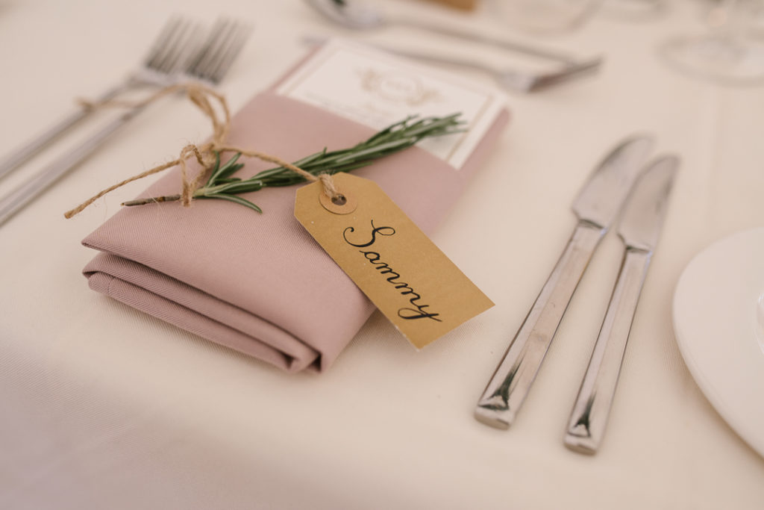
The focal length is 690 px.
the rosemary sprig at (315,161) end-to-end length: 17cm
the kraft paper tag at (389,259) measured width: 4cm
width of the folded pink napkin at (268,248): 11cm
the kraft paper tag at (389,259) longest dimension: 9cm
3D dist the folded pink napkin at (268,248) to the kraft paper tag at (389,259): 5cm
